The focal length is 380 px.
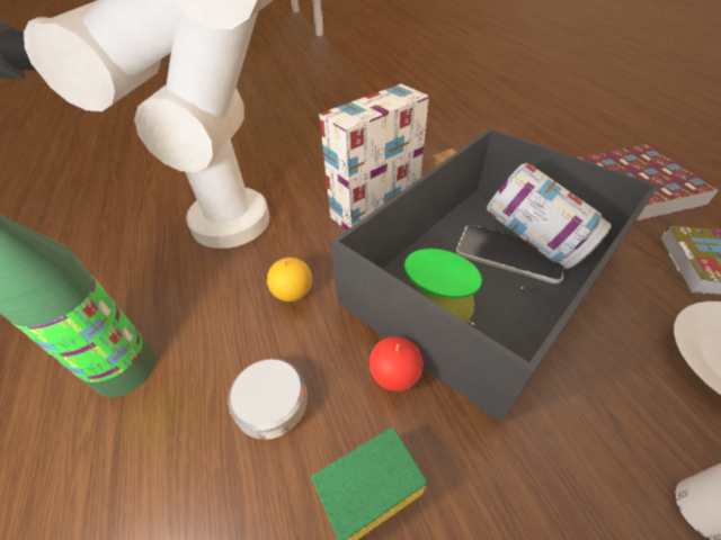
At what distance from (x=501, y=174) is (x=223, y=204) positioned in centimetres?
48.0

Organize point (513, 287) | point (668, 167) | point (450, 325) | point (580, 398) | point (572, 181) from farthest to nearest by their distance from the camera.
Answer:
point (668, 167)
point (572, 181)
point (513, 287)
point (580, 398)
point (450, 325)

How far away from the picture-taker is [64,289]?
34.6 centimetres

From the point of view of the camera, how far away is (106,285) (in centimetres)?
58.3

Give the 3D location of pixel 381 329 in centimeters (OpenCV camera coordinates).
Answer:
(2.8, 7.8, 49.7)

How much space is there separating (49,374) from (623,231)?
74.2 centimetres

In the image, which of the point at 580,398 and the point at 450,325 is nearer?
the point at 450,325

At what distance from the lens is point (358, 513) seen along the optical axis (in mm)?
333

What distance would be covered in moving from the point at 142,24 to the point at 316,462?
0.52 meters

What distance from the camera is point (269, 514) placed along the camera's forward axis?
1.211 feet

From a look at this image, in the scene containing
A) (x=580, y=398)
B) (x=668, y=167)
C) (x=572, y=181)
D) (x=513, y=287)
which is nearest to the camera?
(x=580, y=398)

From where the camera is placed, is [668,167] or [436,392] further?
[668,167]

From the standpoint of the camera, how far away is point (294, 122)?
0.94m

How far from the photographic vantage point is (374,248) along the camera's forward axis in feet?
1.75

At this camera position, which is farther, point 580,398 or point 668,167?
point 668,167

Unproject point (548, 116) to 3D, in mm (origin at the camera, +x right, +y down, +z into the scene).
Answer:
(461, -378, 924)

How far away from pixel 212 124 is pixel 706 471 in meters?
0.65

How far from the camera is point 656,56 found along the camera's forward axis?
1.18m

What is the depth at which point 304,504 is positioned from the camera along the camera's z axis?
1.228 ft

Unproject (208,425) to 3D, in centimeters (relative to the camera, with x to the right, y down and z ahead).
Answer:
(-17.3, 17.9, 43.0)

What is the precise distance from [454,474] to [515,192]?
37.0 cm

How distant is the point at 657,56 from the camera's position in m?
1.18

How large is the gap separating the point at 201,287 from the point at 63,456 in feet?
0.83
